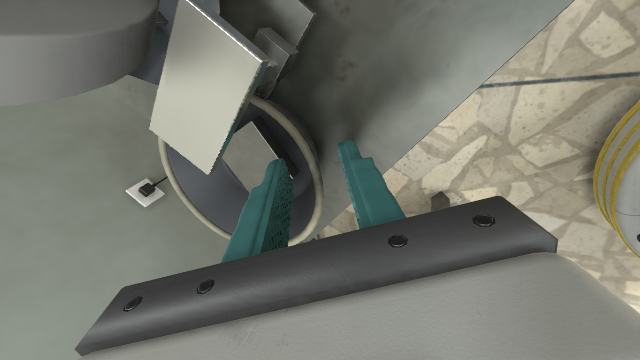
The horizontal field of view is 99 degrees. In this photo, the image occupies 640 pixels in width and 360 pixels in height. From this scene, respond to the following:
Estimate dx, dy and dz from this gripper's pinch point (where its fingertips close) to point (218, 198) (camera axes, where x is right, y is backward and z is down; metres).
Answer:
(-0.089, -0.067, 0.026)

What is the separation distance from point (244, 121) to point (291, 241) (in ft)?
0.342

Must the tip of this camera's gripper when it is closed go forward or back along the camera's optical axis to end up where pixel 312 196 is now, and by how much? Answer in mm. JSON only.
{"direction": "forward", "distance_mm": 24}

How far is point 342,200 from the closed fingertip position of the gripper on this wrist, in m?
0.062

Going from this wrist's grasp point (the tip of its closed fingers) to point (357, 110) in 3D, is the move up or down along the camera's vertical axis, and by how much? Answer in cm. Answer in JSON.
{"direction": "up", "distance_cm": 3.9}

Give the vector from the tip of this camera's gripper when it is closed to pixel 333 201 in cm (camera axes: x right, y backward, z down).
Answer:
(1.5, -5.5, 2.8)

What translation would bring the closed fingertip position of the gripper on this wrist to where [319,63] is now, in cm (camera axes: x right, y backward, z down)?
(0.3, 0.0, -6.9)

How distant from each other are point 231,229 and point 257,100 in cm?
12.8

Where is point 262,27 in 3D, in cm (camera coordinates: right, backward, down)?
(-3.2, -15.4, -8.5)

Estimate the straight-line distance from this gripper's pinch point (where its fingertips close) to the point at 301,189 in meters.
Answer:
0.061

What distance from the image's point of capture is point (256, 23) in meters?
0.154

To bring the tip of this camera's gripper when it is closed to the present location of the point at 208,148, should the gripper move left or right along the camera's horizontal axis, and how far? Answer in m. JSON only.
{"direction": "left", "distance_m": 0.043}

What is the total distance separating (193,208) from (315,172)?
0.421ft

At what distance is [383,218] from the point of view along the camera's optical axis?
0.309 feet

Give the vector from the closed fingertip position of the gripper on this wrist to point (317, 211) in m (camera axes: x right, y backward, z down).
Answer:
(0.002, -0.005, 0.031)

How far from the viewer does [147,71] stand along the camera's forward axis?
137 mm

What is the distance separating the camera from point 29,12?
0.073 meters

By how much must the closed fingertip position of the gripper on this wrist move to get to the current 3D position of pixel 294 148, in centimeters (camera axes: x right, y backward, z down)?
(-1.7, -3.8, -1.6)

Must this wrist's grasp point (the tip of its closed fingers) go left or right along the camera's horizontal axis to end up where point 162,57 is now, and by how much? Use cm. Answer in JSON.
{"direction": "left", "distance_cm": 8.2}

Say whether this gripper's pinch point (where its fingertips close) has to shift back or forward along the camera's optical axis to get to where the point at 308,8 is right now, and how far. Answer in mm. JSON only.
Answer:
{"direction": "back", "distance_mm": 44}
